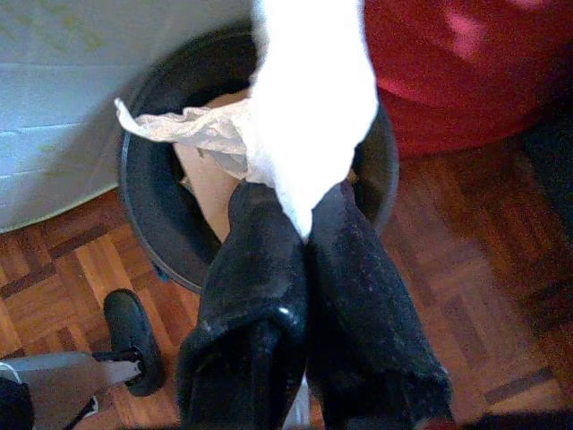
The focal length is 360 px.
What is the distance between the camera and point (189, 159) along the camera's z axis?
0.465 meters

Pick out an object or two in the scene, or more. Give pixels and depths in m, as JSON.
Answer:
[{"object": "black bin", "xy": [148, 224], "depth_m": 0.406}]

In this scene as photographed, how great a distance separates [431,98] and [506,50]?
8.1 centimetres

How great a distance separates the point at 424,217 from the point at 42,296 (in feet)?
2.432

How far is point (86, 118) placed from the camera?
0.427 metres

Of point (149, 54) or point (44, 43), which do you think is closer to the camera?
point (44, 43)

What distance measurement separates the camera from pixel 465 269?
64.0 centimetres

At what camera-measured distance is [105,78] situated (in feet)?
1.235

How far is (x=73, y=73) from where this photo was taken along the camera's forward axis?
0.350 metres

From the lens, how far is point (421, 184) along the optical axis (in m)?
0.650

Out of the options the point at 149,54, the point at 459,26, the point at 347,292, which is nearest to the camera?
the point at 347,292

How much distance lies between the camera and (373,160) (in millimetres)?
394

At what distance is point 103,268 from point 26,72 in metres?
0.447

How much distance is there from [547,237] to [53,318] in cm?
92.5

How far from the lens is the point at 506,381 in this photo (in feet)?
2.078

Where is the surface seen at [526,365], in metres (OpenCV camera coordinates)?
(0.426, 0.271, 0.629)

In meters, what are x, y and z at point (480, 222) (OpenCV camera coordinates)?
(0.348, 0.022, 0.638)

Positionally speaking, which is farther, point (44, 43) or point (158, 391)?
point (158, 391)
